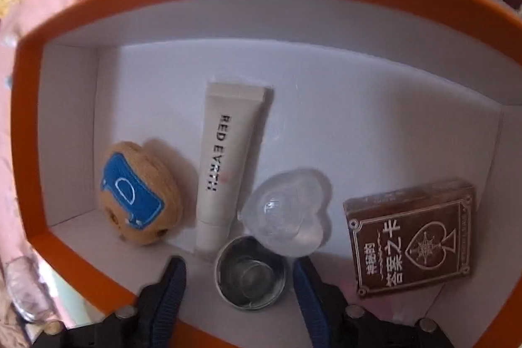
Farther one, the small brown bear toy seen at [139, 199] or the brown card pack seen at [412, 237]? Use a full sentence. -> Depth comparison of the small brown bear toy seen at [139, 199] and the brown card pack seen at [412, 237]: the farther is the small brown bear toy.
In this picture, how far from the camera is the little metal tin seen at [251, 278], in metres? Use a full sentence. -> The camera depth at the little metal tin seen at [251, 278] is 0.112 metres.
Depth to the white tube seen at [226, 166], please. Use metres. Use a full sentence. -> The range from the camera to the white tube seen at [226, 166] is 0.120 metres.
Teleop here, how wide is the little metal tin seen at [251, 278] so I can set the jaws, in metres? Use a full sentence. -> The true width of the little metal tin seen at [251, 278] is 0.035 metres.
